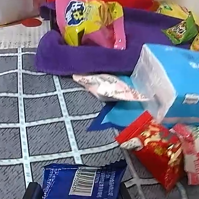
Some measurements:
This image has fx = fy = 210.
The purple towel at <67, 52> appears at a camera distance of 22 cm.
Of point <118, 170> and point <133, 120>, the more remote from the camera is point <133, 120>.
As far as I can tell, point <98, 133> is 19 cm from the camera.
The camera sees point <2, 181> at a depth of 14 cm.
